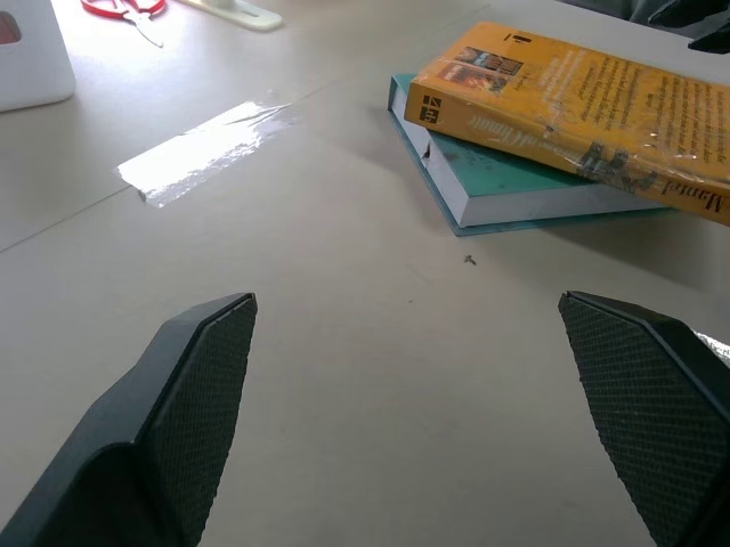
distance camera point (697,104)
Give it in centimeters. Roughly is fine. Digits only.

31

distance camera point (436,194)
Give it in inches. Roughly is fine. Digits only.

12

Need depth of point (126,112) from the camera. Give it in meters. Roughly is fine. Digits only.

0.33

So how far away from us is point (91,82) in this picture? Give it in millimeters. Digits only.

350

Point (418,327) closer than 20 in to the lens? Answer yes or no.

yes

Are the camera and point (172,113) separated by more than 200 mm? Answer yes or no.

yes

